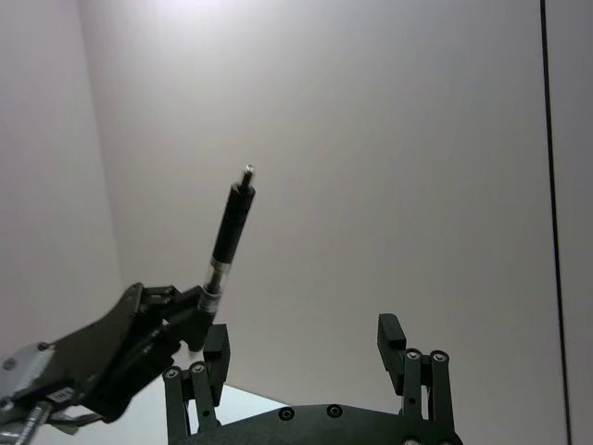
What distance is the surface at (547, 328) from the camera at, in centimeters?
42.0 centimeters
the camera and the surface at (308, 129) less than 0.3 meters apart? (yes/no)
no
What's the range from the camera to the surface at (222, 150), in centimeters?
67.9 centimeters
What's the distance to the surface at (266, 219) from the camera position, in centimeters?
64.9 centimeters
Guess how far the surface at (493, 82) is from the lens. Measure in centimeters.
41.7 centimeters
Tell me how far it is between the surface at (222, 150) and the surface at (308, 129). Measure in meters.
0.188 meters
